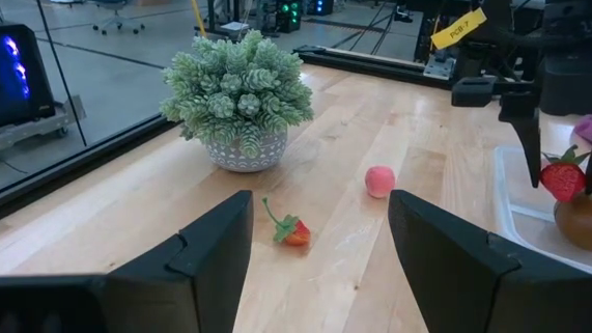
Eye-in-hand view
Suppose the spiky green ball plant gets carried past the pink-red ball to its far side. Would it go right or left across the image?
right
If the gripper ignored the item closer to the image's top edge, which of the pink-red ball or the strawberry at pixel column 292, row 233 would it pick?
the strawberry
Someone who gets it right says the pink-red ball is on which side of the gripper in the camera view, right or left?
right
